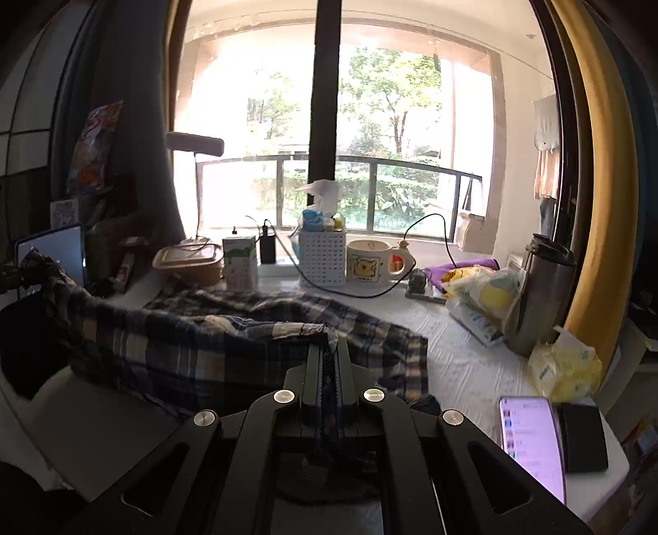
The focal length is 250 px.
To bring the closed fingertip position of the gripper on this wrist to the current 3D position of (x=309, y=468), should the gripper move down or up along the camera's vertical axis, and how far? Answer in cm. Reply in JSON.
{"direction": "down", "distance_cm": 11.5}

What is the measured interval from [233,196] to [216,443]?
7.146 feet

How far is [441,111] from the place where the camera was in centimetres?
160.0

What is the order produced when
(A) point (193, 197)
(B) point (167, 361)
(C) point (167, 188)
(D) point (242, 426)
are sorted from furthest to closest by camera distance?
(A) point (193, 197) → (C) point (167, 188) → (B) point (167, 361) → (D) point (242, 426)

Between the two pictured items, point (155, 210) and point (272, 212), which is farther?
point (272, 212)

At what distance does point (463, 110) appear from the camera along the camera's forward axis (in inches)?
59.64

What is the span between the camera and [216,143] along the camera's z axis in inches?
17.18

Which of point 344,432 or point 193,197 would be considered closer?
point 344,432

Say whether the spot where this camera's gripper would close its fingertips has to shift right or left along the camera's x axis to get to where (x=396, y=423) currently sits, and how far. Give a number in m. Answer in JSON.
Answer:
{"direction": "right", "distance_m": 0.019}

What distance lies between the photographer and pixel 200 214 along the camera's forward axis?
79.58 inches

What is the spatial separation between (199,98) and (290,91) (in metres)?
0.836

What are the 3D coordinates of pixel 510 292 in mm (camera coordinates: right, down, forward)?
(256, 19, 286)

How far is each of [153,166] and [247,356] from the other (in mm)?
584

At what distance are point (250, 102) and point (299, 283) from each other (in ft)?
6.186

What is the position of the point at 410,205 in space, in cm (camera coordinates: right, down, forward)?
(69.6, -62.1, 197.9)

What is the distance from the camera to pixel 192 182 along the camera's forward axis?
186.2 centimetres

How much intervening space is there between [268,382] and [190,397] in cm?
5.4

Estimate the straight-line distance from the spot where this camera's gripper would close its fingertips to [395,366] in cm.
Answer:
15.7

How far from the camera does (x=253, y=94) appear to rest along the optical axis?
156.7 centimetres

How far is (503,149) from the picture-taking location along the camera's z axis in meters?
1.486

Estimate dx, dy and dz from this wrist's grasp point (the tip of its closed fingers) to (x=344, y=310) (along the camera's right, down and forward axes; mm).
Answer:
(21, 8, 219)

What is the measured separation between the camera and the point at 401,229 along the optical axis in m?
2.074

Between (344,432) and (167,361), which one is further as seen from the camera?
(167,361)

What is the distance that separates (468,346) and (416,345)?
10.8cm

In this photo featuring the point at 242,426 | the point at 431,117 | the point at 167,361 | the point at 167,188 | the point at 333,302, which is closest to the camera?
the point at 242,426

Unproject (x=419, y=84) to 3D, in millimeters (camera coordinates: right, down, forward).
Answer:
(762, -1613, 1526)

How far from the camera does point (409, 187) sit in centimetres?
191.3
